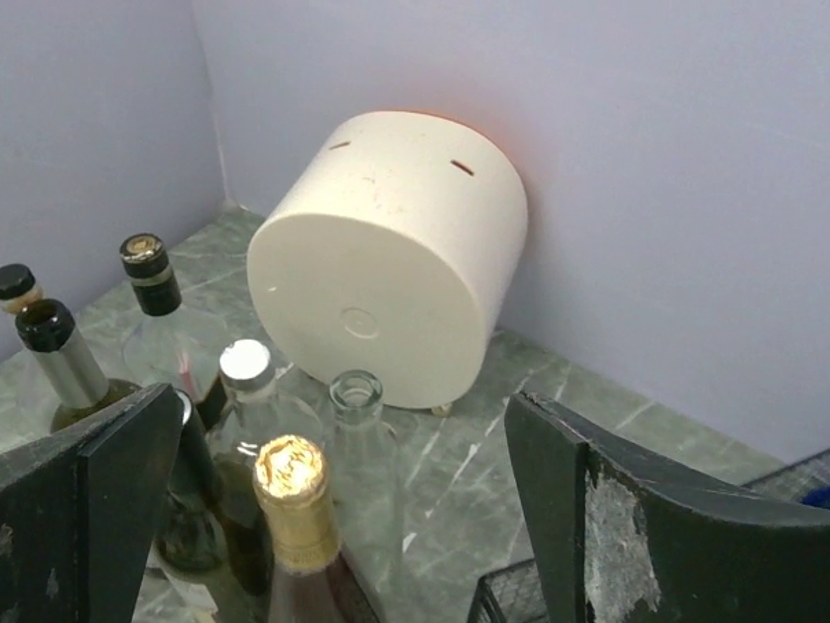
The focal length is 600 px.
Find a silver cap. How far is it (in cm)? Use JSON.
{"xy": [246, 363], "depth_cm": 37.5}
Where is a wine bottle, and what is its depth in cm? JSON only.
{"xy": [327, 622], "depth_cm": 28.8}
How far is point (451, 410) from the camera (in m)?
0.630
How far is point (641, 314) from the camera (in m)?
0.584
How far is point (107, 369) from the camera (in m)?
0.684
